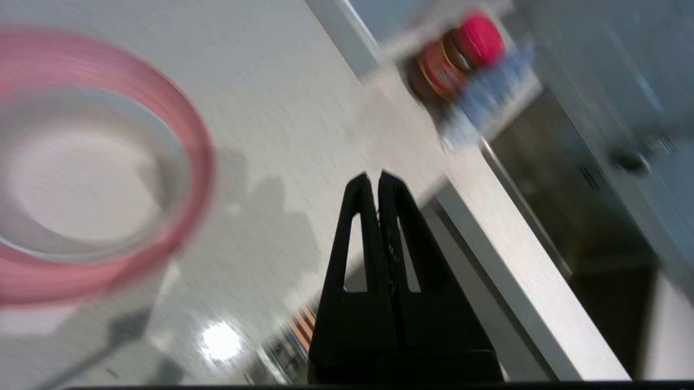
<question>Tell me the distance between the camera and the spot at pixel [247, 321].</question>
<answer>Roughly 30.6 cm</answer>
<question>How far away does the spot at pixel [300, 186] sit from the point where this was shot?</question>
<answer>Roughly 37.3 cm</answer>
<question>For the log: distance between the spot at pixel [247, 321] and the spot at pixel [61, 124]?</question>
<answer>Roughly 21.8 cm</answer>
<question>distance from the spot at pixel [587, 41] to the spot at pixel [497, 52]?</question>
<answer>Roughly 54.6 cm</answer>
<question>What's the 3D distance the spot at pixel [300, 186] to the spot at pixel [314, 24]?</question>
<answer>Roughly 22.6 cm</answer>
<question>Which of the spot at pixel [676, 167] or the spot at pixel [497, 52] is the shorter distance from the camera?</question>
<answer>The spot at pixel [497, 52]</answer>
